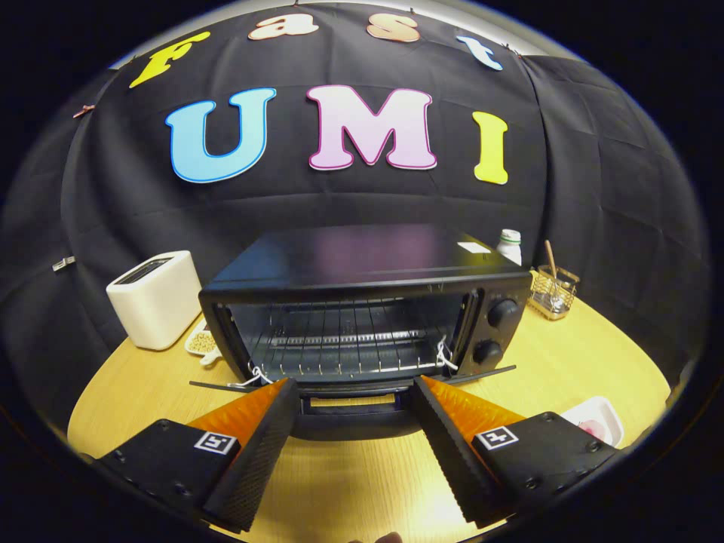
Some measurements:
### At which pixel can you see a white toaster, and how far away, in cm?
[156, 298], 31.6 cm

